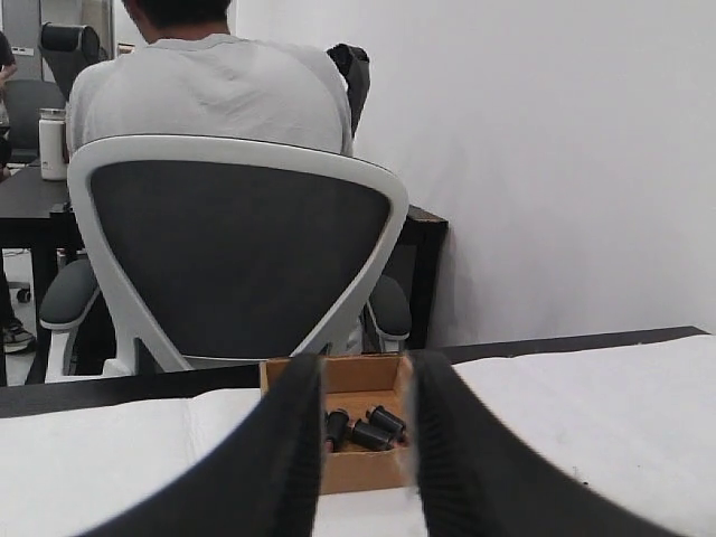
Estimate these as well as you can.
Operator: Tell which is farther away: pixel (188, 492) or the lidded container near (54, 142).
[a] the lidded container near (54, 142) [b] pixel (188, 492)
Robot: [a] the lidded container near (54, 142)
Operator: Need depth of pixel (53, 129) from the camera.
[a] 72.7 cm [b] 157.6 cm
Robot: [b] 157.6 cm
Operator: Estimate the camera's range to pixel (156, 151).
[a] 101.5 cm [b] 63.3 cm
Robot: [b] 63.3 cm
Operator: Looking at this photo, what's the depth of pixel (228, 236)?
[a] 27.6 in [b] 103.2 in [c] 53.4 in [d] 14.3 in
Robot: [a] 27.6 in
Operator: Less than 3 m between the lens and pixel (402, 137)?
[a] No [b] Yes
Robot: [b] Yes
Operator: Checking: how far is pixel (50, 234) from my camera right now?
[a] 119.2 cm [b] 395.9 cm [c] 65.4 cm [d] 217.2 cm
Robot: [a] 119.2 cm
